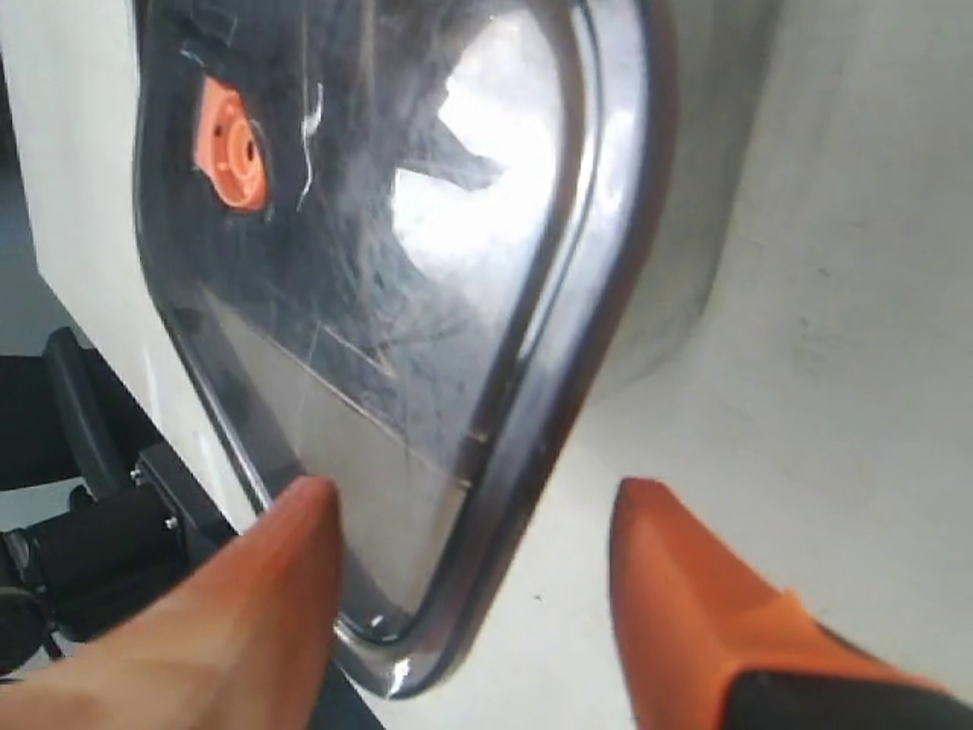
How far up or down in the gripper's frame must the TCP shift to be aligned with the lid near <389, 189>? 4.7 cm up
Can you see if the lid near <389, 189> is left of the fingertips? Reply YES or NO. YES
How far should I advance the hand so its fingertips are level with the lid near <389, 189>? 4.7 cm
